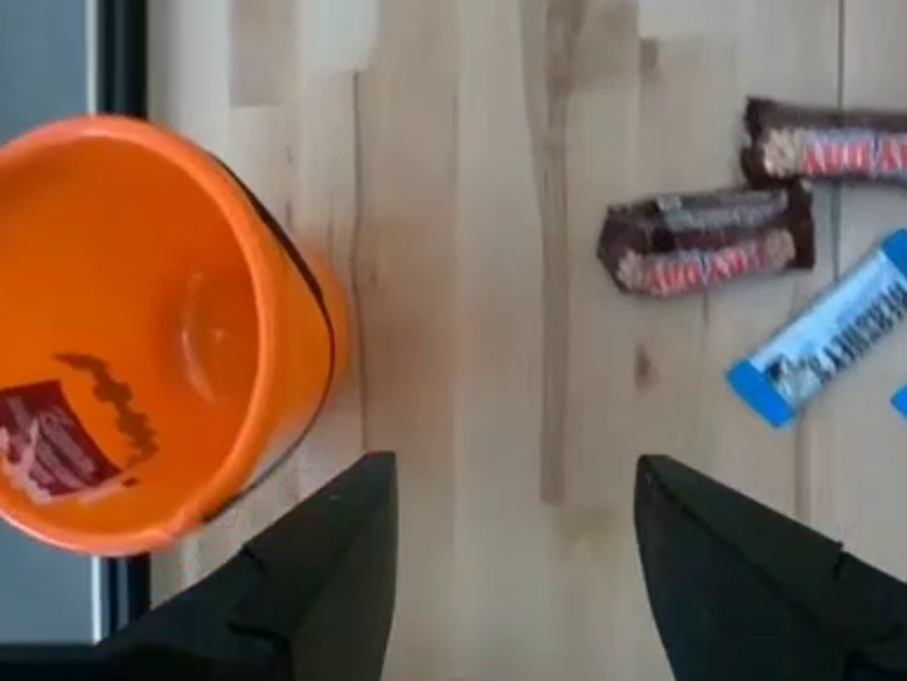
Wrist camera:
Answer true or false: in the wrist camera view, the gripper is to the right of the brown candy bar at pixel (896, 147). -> false
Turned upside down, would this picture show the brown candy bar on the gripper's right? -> no
